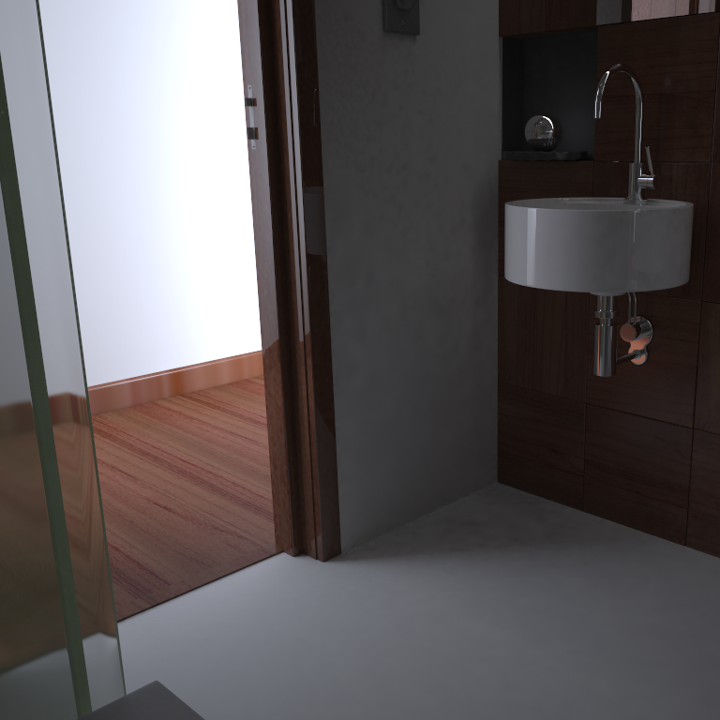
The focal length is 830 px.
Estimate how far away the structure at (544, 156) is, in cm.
218.2
